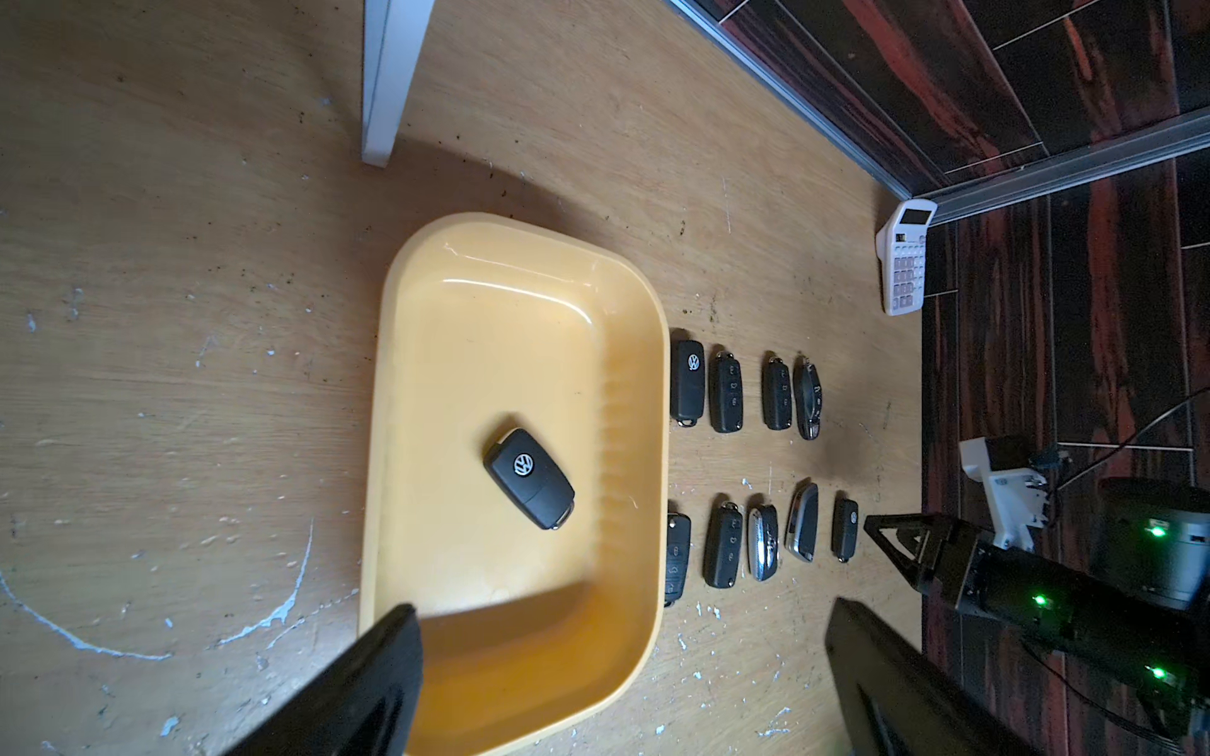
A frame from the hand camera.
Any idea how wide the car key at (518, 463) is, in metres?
Roughly 0.034 metres.
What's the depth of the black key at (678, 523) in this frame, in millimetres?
It's 347 millimetres away.
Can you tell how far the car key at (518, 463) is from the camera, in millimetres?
Its depth is about 262 millimetres.
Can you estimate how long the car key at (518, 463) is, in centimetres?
I'd put the car key at (518, 463) at 6.6 centimetres.
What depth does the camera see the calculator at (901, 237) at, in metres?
0.605 metres, roughly.
